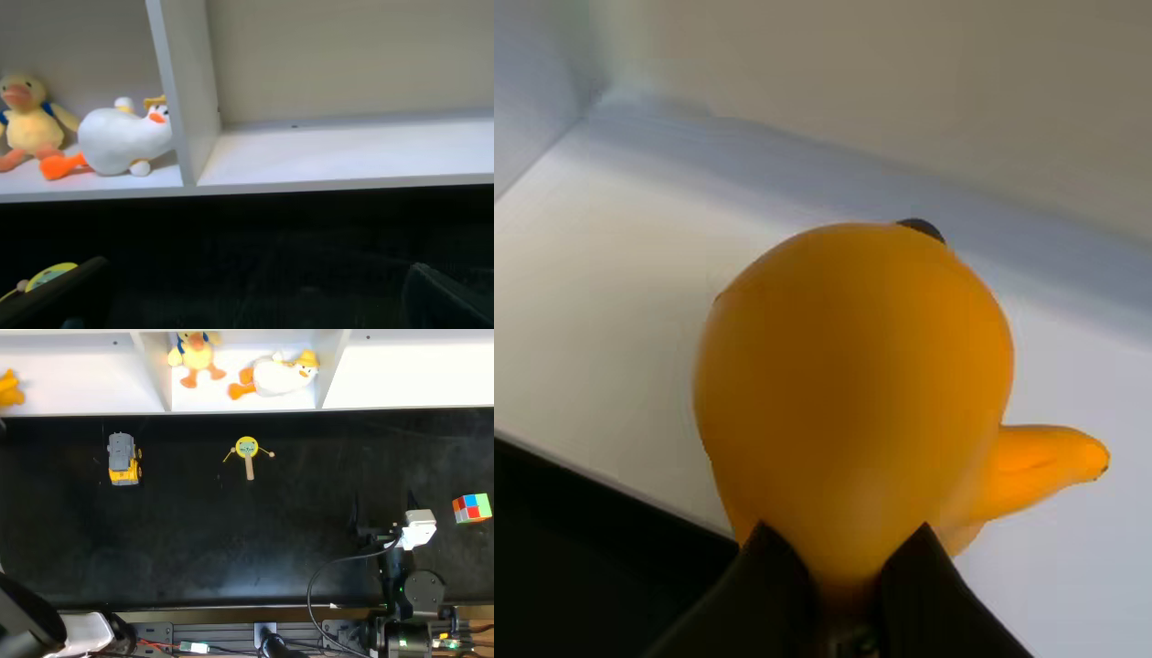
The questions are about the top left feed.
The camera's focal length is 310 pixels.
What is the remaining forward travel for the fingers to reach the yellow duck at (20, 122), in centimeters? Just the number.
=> 30.6
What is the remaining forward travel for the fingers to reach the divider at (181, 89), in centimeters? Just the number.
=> 22.5
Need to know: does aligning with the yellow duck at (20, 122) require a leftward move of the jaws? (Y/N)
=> Y
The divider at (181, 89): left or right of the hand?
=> left
